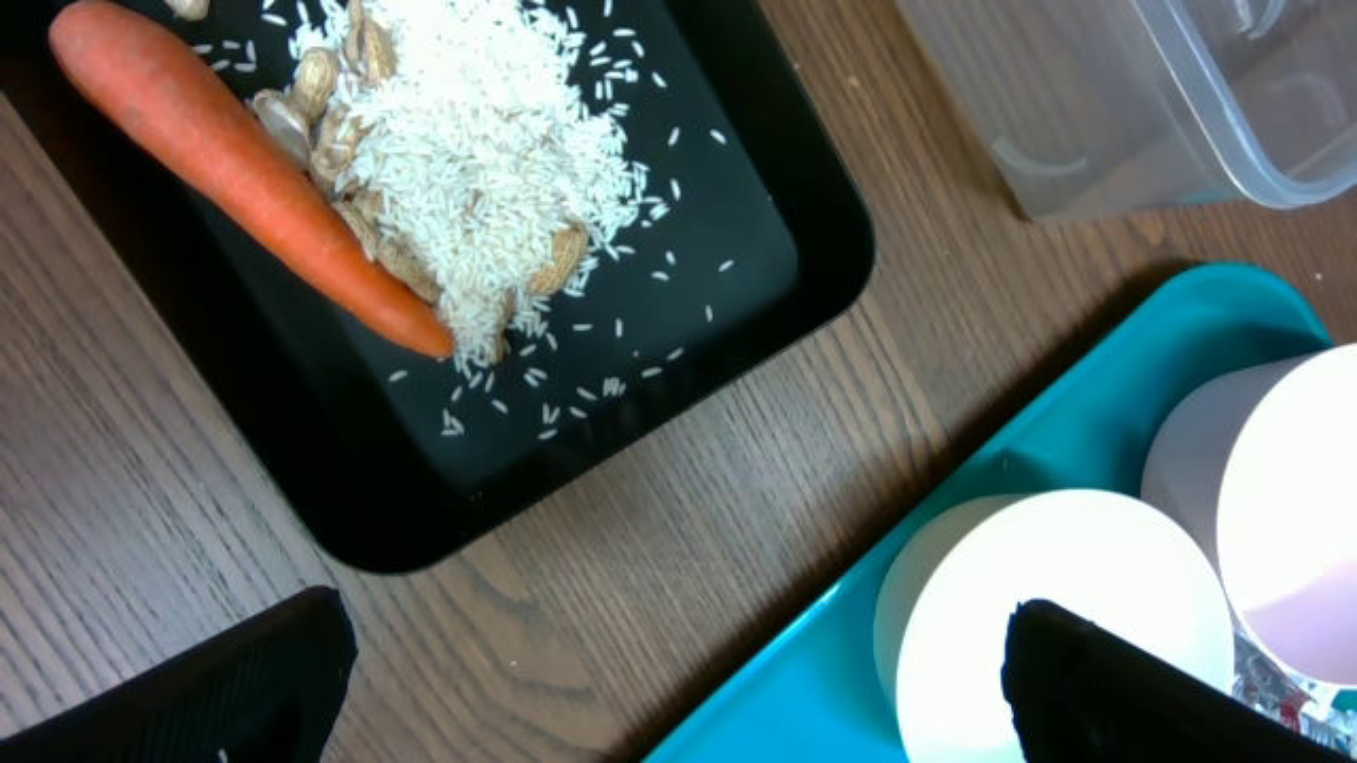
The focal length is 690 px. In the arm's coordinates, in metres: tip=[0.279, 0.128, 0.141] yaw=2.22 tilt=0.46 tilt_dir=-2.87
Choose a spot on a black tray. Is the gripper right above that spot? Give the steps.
Black tray: pixel (397, 490)
Going straight down, the gripper lands at: (603, 464)
Error right in the image ~ -0.068 m
Error up in the image ~ -0.007 m
Image right, in the arm's axes = (cos(yaw), sin(yaw)) = (cos(2.22), sin(2.22)) = (-0.605, 0.797)
Image up, in the arm's axes = (-sin(yaw), cos(yaw)) = (-0.797, -0.605)
Move = error right * image right + error up * image up = -0.068 * (-0.605, 0.797) + (-0.007) * (-0.797, -0.605) = (0.047, -0.050) m
Goal = tip + move = (0.279, 0.128) + (0.047, -0.050) = (0.326, 0.078) m
Length of the move = sqrt(0.047**2 + (-0.050)**2) = 0.069 m
Lined up (within 0.02 m)? 0.069 >= 0.02, so no
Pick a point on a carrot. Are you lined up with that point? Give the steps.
Carrot: pixel (130, 64)
Going straight down, the gripper lands at: (603, 464)
Error right in the image ~ -0.131 m
Error up in the image ~ 0.114 m
Image right, in the arm's axes = (cos(yaw), sin(yaw)) = (cos(2.22), sin(2.22)) = (-0.605, 0.797)
Image up, in the arm's axes = (-sin(yaw), cos(yaw)) = (-0.797, -0.605)
Move = error right * image right + error up * image up = -0.131 * (-0.605, 0.797) + 0.114 * (-0.797, -0.605) = (-0.012, -0.173) m
Goal = tip + move = (0.279, 0.128) + (-0.012, -0.173) = (0.267, -0.045) m
Length of the move = sqrt((-0.012)**2 + (-0.173)**2) = 0.173 m
Lined up (within 0.02 m)? 0.173 >= 0.02, so no
